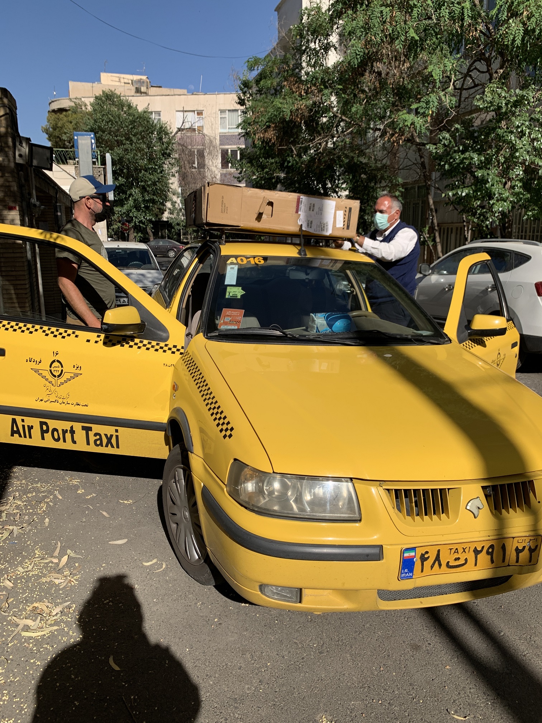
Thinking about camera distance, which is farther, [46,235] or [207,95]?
[207,95]

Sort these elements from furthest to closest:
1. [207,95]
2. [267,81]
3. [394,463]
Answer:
1. [207,95]
2. [267,81]
3. [394,463]

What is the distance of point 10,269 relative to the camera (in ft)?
19.0

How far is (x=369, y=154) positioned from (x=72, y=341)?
45.2 ft

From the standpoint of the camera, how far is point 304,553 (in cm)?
204

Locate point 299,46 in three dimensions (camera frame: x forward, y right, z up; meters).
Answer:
(14.77, 0.74, 8.19)

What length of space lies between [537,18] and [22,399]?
9938 millimetres

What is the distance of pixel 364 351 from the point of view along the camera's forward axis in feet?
10.2

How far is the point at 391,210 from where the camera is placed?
5.21 m

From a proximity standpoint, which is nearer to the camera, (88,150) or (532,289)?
(532,289)

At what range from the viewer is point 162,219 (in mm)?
48406

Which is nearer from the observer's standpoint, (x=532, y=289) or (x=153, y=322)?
(x=153, y=322)

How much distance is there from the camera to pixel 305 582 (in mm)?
2076

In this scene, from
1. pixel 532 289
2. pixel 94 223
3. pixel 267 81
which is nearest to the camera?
pixel 94 223

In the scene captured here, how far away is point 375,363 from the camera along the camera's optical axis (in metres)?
2.95

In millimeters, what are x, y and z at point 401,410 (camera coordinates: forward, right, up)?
(2463, 567, -211)

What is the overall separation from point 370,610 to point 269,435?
29.6 inches

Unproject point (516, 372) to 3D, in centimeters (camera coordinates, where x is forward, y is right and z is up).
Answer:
(768, 333, -14)

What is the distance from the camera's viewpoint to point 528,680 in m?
2.27

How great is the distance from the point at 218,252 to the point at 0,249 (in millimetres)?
3280

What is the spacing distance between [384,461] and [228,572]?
0.76 metres

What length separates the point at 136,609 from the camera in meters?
2.68

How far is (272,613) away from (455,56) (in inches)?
447
